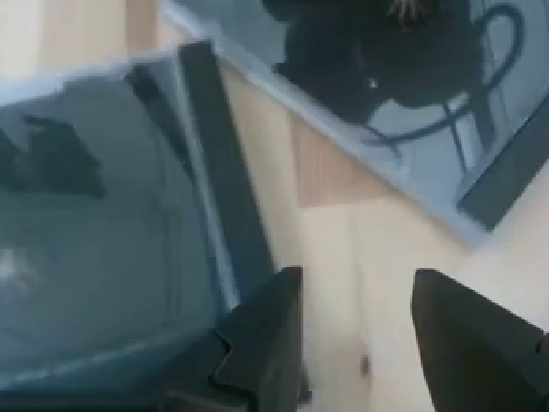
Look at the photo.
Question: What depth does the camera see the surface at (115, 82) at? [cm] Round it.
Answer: about 17cm

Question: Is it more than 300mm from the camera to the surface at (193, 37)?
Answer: no

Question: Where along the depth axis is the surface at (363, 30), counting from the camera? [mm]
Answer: about 176mm

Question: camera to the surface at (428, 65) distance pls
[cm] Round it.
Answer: about 17cm

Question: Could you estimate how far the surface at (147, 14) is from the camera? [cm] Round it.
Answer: about 19cm

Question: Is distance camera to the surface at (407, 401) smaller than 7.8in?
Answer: yes

